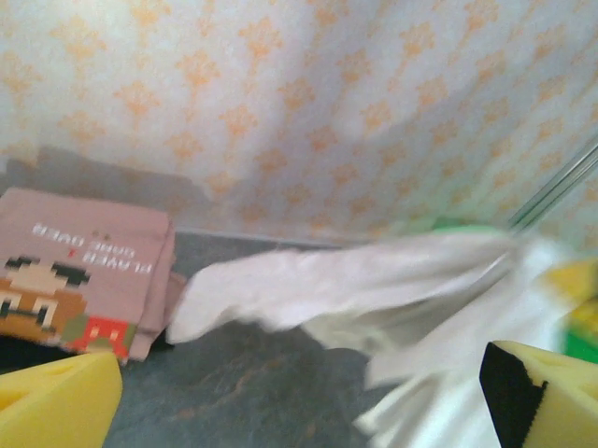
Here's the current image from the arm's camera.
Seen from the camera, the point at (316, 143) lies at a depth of 0.615 m.
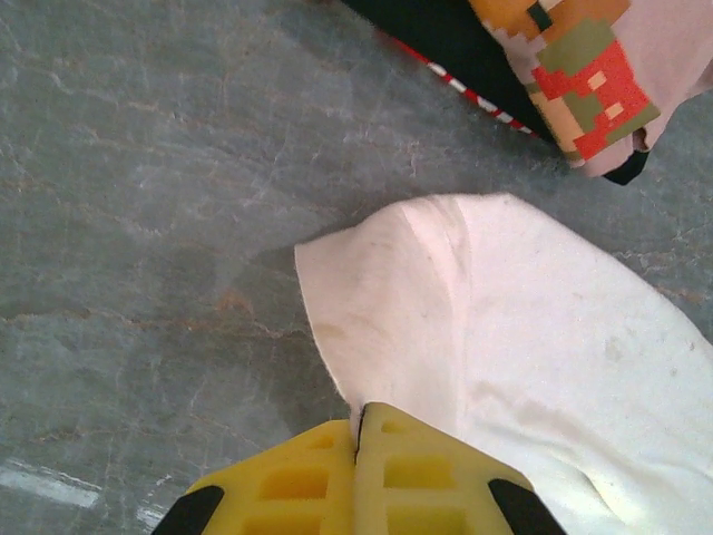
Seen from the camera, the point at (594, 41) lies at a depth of 0.214 m.
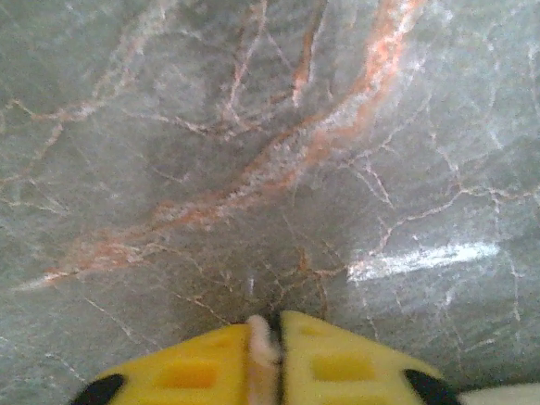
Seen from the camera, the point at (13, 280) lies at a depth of 0.086 m.
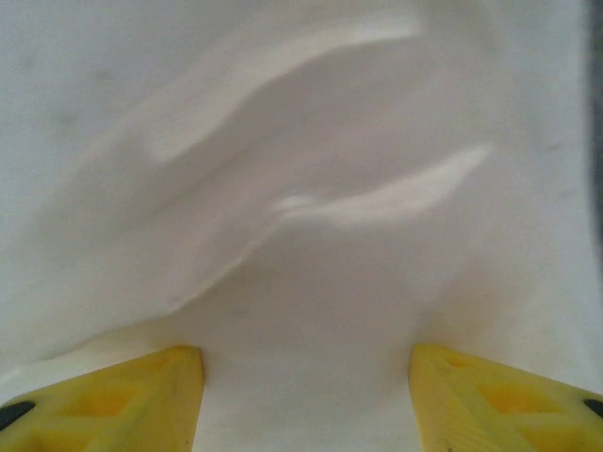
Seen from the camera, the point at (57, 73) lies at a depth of 0.065 m.
